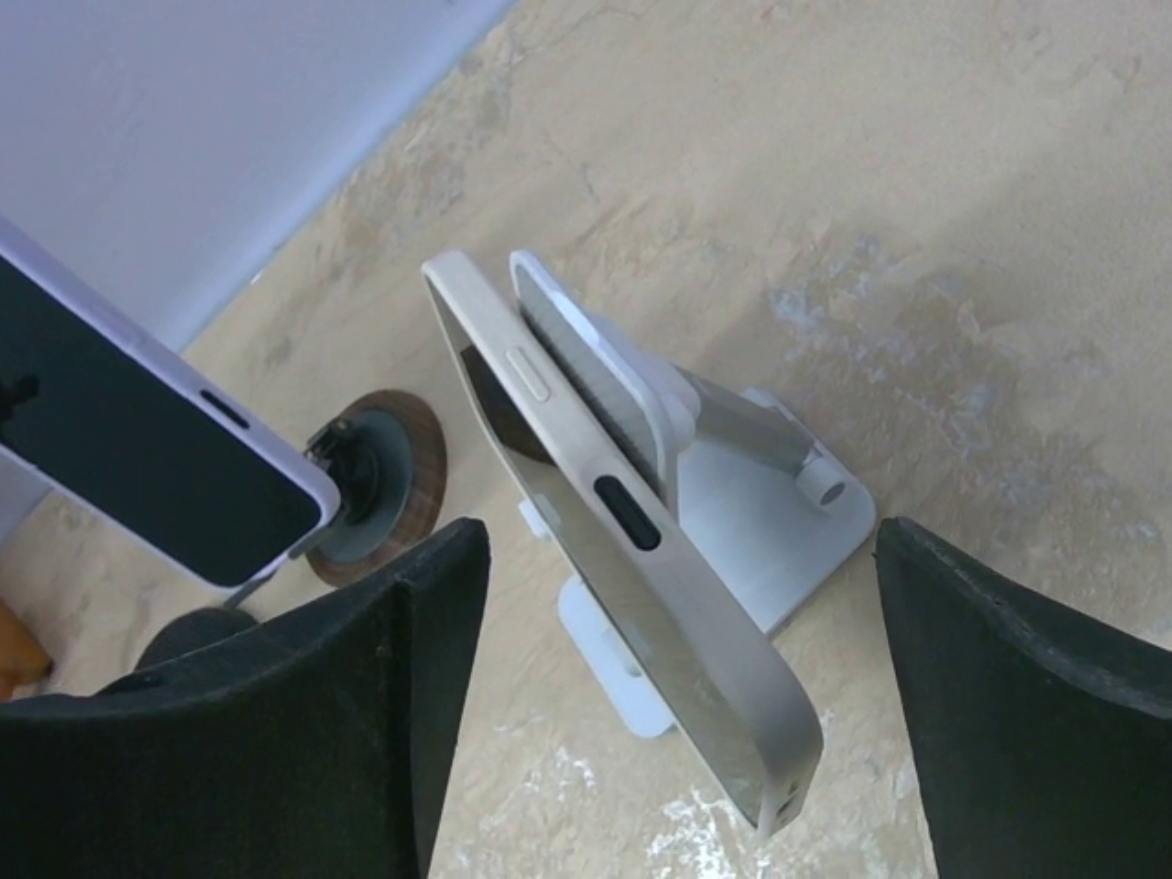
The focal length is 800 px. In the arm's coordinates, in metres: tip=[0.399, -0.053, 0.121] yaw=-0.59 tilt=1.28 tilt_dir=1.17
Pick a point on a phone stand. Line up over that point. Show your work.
Phone stand: at (770, 504)
Going straight down, the gripper lands at: (681, 533)
Gap right in the picture ≈ -0.031 m (measured parallel to the ground, though from here the point appears right of the landing spot)
Gap up in the picture ≈ 0.033 m
Picture right, in the arm's axes = (cos(yaw), sin(yaw)) = (cos(-0.59), sin(-0.59)) = (0.831, -0.556)
Picture up, in the arm's axes = (-sin(yaw), cos(yaw)) = (0.556, 0.831)
Move = gap right × picture right + gap up × picture up = -0.031 × (0.831, -0.556) + 0.033 × (0.556, 0.831) = (-0.007, 0.045) m
Target = tip + move = (0.399, -0.053) + (-0.007, 0.045) = (0.392, -0.008) m
Distance to move = √((-0.007)² + 0.045²) = 0.046 m
Already lined up (within 0.02 m)? 0.046 ≥ 0.02, so no
